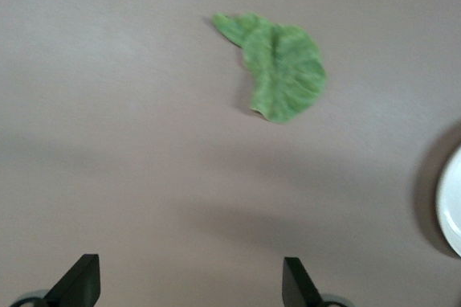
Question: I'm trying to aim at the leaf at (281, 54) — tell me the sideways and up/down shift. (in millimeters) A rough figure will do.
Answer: Right: 89 millimetres and up: 158 millimetres

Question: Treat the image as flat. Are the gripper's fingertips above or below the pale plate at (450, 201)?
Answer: Below

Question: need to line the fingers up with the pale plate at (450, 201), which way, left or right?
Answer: Right

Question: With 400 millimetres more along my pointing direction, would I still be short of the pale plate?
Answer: No

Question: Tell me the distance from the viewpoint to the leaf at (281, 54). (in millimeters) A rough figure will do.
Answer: 350 millimetres

